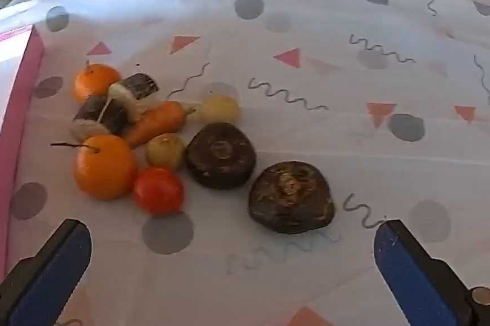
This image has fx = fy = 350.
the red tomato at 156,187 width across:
30 millimetres
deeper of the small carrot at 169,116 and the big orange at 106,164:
the small carrot
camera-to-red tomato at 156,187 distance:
193 millimetres
